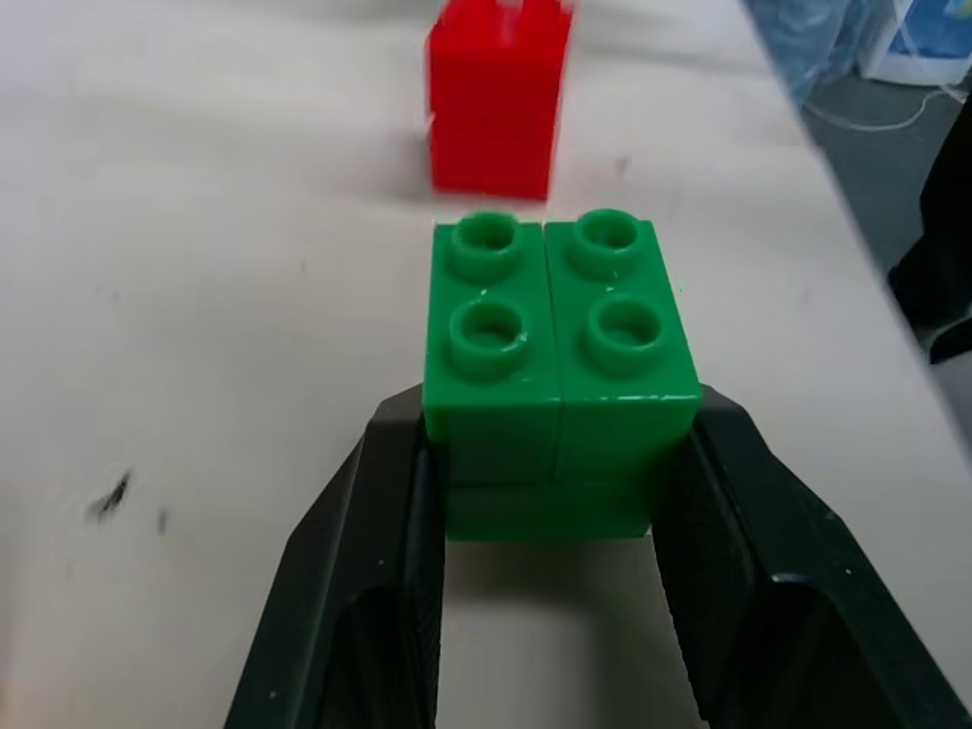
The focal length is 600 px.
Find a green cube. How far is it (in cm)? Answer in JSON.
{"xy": [491, 398], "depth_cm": 7.2}
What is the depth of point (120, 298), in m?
0.129
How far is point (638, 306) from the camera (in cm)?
7.6
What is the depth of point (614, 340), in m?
0.078
